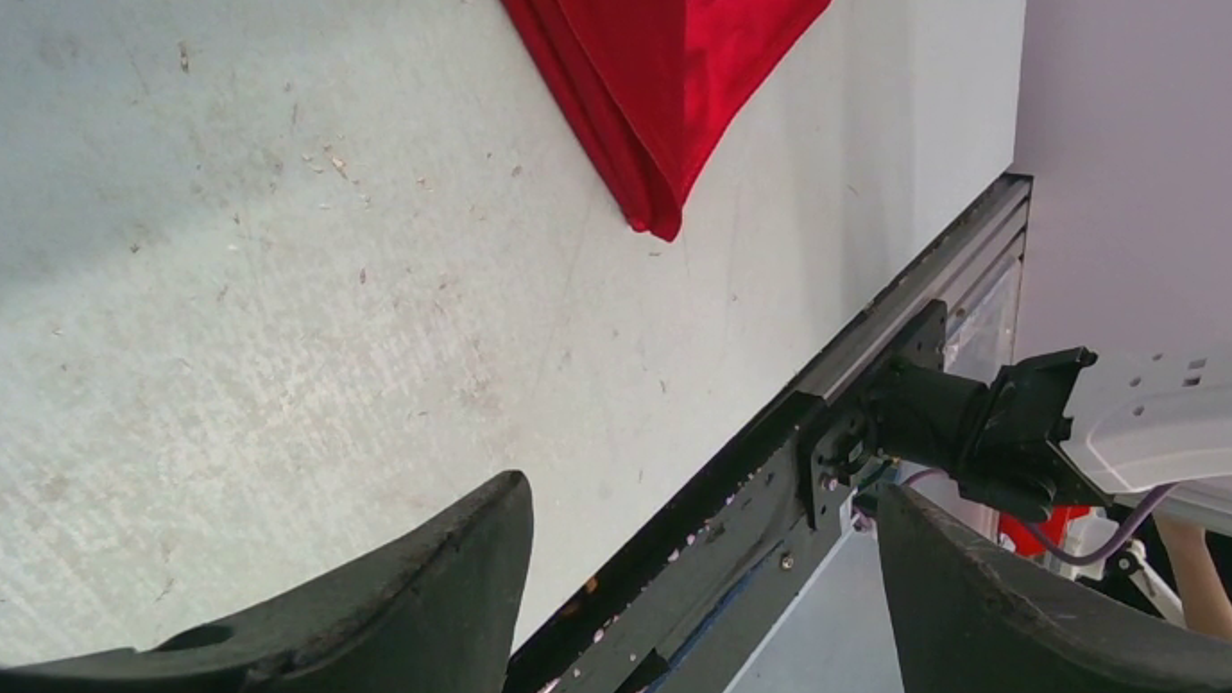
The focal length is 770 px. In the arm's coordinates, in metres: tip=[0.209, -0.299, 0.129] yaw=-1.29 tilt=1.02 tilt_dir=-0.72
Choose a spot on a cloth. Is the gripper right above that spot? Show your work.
Cloth: pixel (659, 47)
Going straight down, the gripper lands at: (355, 374)
Gap right in the picture ≈ 0.121 m
Gap up in the picture ≈ 0.086 m
Picture right, in the arm's axes = (cos(yaw), sin(yaw)) = (cos(-1.29), sin(-1.29)) = (0.277, -0.961)
Picture up, in the arm's axes = (-sin(yaw), cos(yaw)) = (0.961, 0.277)
Move = gap right * picture right + gap up * picture up = 0.121 * (0.277, -0.961) + 0.086 * (0.961, 0.277) = (0.116, -0.092) m
New position = tip + move = (0.209, -0.299) + (0.116, -0.092) = (0.325, -0.391) m
Distance to move = sqrt(0.116^2 + (-0.092)^2) = 0.148 m
Lined up (within 0.02 m)? 0.148 >= 0.02, so no
